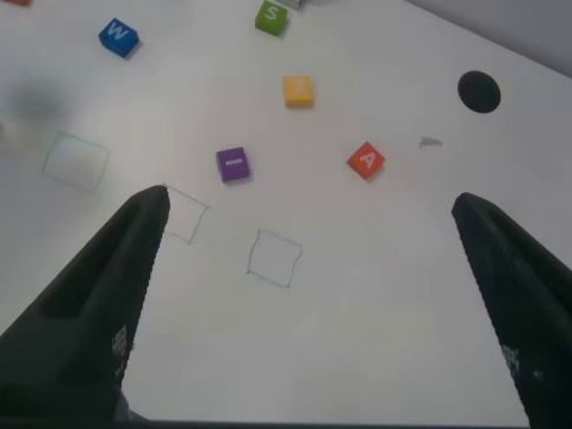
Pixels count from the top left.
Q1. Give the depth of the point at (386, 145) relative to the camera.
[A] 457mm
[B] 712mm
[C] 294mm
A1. [A] 457mm

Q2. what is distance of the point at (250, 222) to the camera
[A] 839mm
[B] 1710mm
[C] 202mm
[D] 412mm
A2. [D] 412mm

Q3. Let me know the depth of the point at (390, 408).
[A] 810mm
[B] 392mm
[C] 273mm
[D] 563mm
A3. [B] 392mm

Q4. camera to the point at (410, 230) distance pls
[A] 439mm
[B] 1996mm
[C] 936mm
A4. [A] 439mm

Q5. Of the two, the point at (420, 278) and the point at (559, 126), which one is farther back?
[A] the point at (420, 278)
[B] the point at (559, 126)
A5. [B] the point at (559, 126)

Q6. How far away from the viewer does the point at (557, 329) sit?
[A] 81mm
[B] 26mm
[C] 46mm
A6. [A] 81mm

